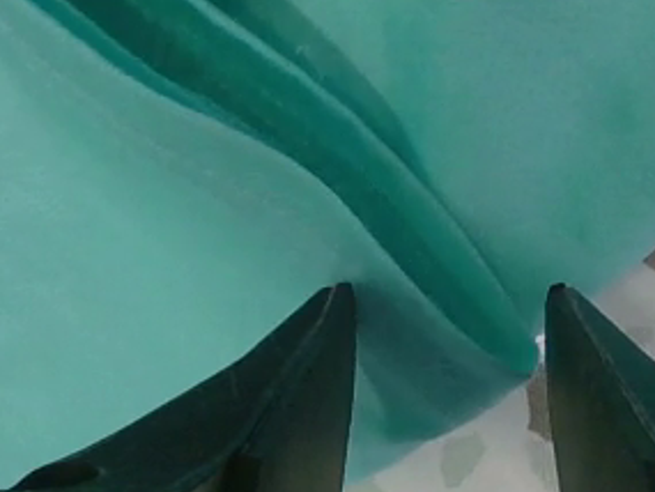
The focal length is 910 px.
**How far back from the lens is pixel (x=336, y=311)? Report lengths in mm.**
134

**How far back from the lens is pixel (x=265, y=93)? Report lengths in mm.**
151

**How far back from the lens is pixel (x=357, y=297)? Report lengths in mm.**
160

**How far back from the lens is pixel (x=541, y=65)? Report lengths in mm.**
144

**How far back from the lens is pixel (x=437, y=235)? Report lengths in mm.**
156

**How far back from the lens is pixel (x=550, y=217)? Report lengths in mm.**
153

